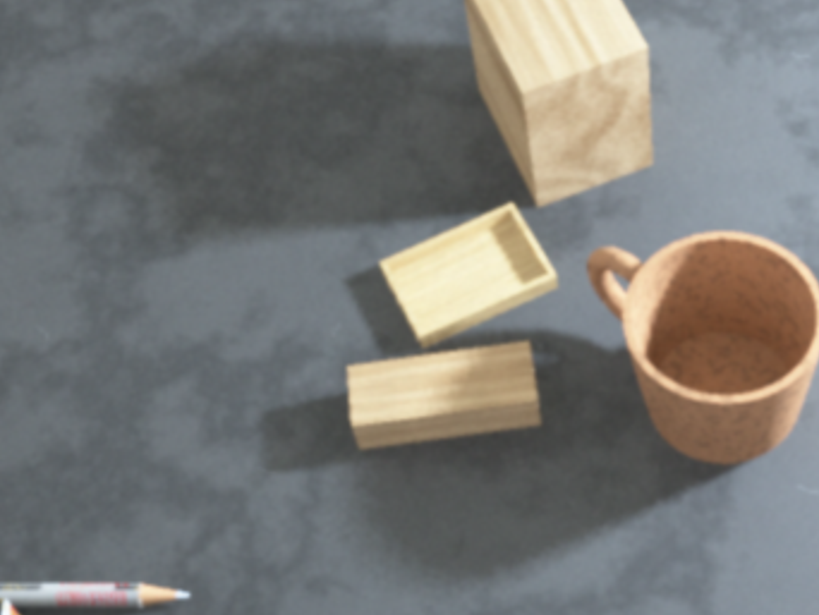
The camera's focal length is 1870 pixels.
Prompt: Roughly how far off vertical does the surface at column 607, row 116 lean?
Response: 0 degrees

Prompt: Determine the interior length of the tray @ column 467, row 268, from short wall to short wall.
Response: 6 centimetres

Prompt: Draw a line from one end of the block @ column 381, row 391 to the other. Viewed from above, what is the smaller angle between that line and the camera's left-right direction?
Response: 5 degrees

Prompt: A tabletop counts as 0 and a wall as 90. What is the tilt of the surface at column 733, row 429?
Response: 83 degrees

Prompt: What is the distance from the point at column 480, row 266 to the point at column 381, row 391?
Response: 9 centimetres

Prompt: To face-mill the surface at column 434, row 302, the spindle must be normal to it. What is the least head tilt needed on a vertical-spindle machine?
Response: 0 degrees

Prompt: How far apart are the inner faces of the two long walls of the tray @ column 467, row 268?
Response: 4 centimetres

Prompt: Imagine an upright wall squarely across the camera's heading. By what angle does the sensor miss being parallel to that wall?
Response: 57 degrees

